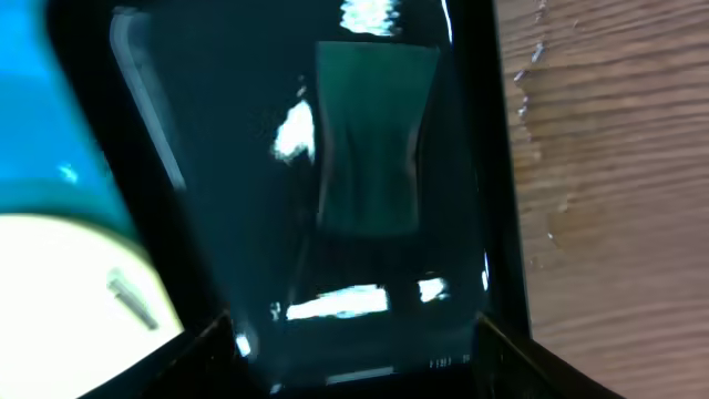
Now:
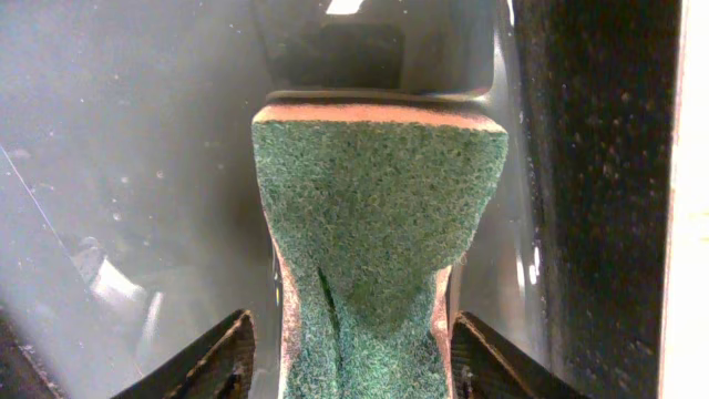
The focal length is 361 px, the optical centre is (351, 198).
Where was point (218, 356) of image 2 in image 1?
on the gripper
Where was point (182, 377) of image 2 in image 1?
on the gripper
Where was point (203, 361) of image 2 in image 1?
on the gripper
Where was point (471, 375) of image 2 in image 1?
on the gripper
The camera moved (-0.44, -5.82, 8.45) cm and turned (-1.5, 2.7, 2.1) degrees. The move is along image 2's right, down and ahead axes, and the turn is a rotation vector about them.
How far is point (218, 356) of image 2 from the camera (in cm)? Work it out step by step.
Match in image 1: it moves with the camera, so can't triangulate
Depth ≈ 7.2 cm
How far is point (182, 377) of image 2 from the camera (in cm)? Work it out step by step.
Match in image 1: it moves with the camera, so can't triangulate
Depth ≈ 6.0 cm
